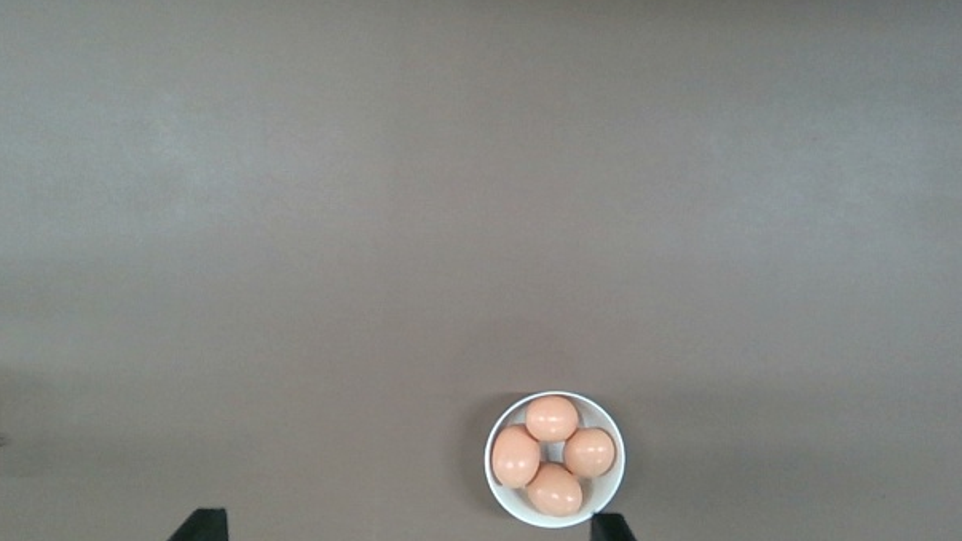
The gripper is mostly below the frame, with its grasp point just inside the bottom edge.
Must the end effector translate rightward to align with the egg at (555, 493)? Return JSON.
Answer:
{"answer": true}
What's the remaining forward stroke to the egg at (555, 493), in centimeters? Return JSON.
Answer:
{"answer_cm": 34.2}
